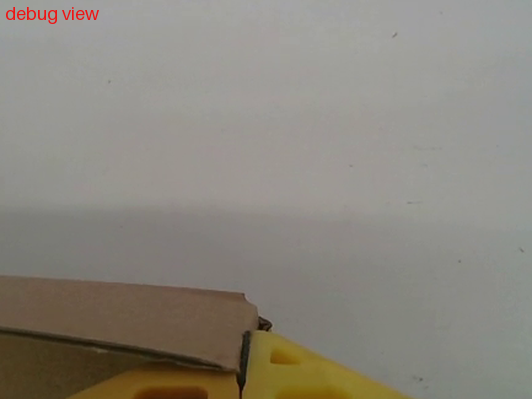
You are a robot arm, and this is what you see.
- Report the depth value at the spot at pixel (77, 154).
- about 0.263 meters
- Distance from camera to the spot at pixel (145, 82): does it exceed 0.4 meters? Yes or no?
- no
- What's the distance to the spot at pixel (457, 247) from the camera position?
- about 0.220 meters
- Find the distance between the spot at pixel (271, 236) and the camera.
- about 0.229 meters
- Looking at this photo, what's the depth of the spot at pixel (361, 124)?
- about 0.259 meters
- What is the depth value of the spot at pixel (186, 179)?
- about 0.249 meters
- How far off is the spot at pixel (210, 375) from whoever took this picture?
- about 0.076 meters
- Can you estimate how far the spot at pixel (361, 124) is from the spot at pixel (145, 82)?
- about 0.132 meters
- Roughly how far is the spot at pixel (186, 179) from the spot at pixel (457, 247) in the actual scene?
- about 0.135 meters
